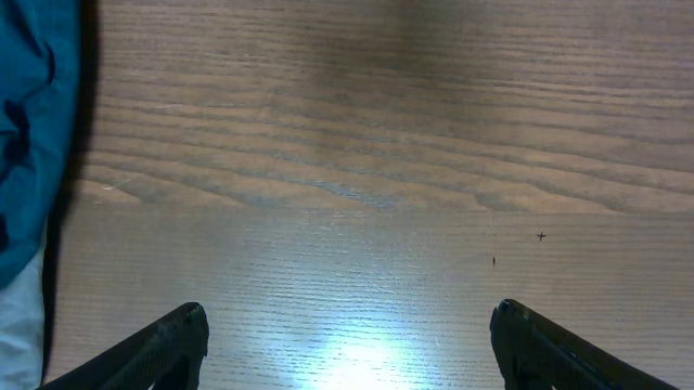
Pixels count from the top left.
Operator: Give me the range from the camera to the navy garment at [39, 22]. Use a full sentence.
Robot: Along the camera's viewing axis, the navy garment is 22.1 centimetres out.
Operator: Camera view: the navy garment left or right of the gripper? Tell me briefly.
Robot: The navy garment is positioned to the gripper's left.
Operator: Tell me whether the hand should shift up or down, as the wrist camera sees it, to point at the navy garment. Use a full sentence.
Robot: Pointing the TCP at the navy garment means moving it in the image up.
